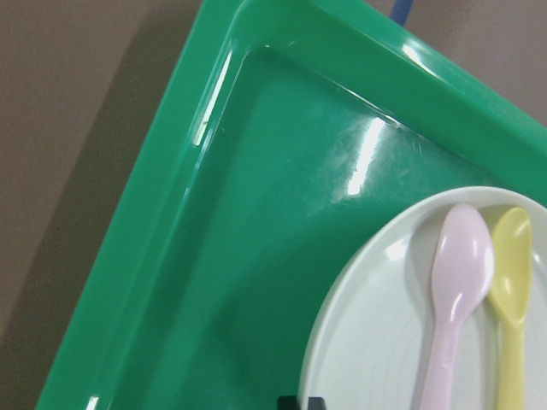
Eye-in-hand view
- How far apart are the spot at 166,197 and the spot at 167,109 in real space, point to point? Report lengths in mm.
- about 30 mm
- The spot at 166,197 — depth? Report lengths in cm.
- about 13.6 cm
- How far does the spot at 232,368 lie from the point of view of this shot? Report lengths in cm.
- about 17.2 cm
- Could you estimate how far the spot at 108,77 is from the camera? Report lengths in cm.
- about 15.9 cm
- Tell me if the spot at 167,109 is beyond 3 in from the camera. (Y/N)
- Y
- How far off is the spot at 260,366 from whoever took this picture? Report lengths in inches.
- about 7.0 in
